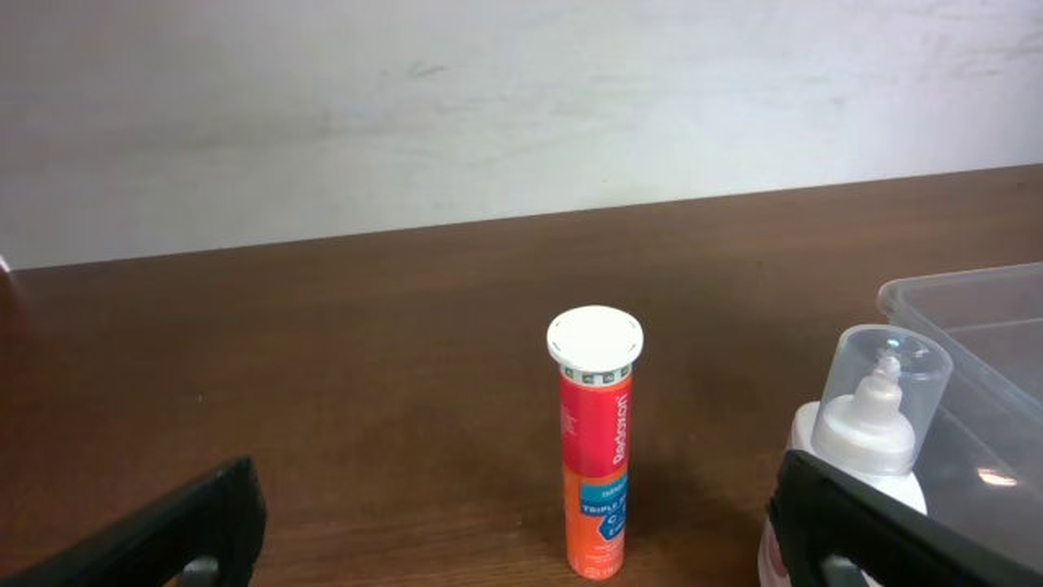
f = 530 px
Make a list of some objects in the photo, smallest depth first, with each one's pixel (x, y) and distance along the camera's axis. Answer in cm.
white plastic squeeze bottle: [885, 385], 18.2 cm
red orange tablet tube: [595, 349], 18.3 cm
clear plastic container: [1004, 393], 20.6 cm

